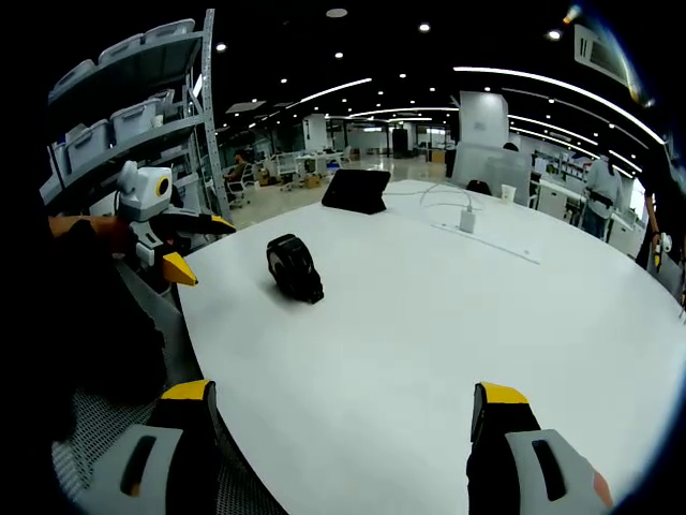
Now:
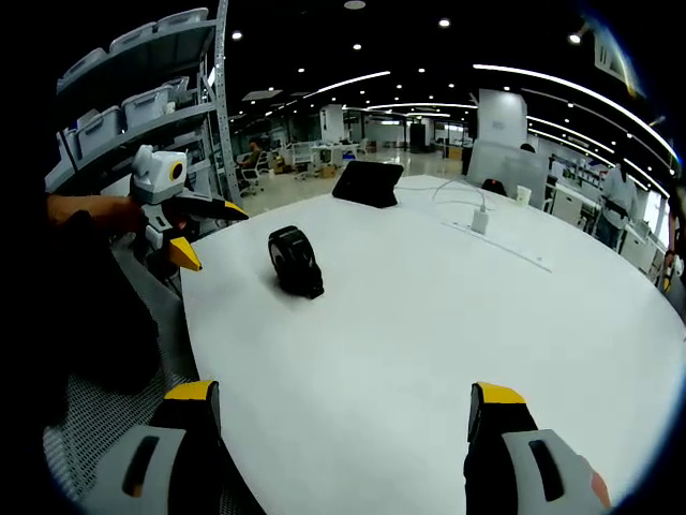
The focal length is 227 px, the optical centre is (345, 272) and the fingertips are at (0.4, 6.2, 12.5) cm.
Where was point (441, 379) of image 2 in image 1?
[439, 379]
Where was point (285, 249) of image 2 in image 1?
[285, 256]
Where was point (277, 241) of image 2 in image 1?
[276, 249]
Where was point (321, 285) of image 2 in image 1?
[321, 289]
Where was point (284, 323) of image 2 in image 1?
[285, 328]
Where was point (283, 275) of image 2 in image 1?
[282, 282]
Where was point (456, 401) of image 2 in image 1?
[456, 402]
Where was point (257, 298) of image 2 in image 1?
[257, 306]
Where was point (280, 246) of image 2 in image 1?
[279, 253]
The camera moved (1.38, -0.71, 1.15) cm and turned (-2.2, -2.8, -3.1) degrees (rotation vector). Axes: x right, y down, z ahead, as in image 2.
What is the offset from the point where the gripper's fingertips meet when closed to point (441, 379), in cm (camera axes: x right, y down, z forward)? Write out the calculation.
Match in image 1: (439, 379)
Lens distortion: too large to triangulate
Estimated depth: about 20.2 cm
Right of the camera: about 9.9 cm
Down from the camera: about 11.0 cm
From the fingertips = (right, down, depth) - fingertips = (9.9, 11.0, 20.2) - (0.4, 6.2, 12.5) = (9.5, 4.8, 7.7) cm
Between the fingers? no
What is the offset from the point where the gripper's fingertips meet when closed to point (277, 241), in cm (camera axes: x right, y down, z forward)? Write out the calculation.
Match in image 1: (276, 249)
Lens distortion: too large to triangulate
Estimated depth: about 30.7 cm
Right of the camera: about -9.6 cm
Down from the camera: about -4.3 cm
From the fingertips = (right, down, depth) - fingertips = (-9.6, -4.3, 30.7) - (0.4, 6.2, 12.5) = (-10.0, -10.5, 18.2) cm
Between the fingers? no
